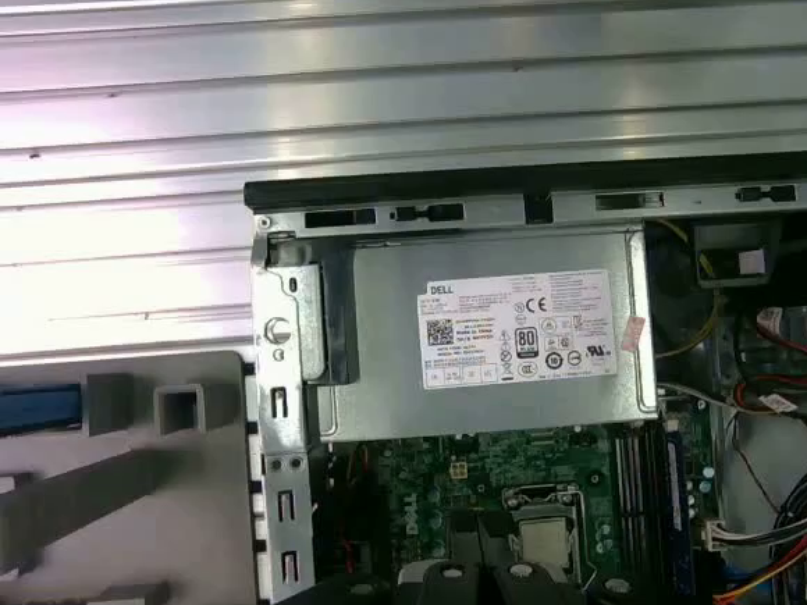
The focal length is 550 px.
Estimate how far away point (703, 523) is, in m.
0.342
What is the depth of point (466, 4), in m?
0.385
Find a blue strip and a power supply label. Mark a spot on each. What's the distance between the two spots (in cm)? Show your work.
Blue strip: at (42, 408), depth ≈ 29.9 cm
Power supply label: at (518, 330), depth ≈ 22.0 cm
Gap in the image plane ≈ 25.3 cm
Depth gap = 29.9 − 22.0 = 7.9 cm
Straight-line distance = √(gap in the image plane² + depth gap²) = √(25.3² + 7.9²) = 26.5 cm
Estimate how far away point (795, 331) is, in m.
0.305
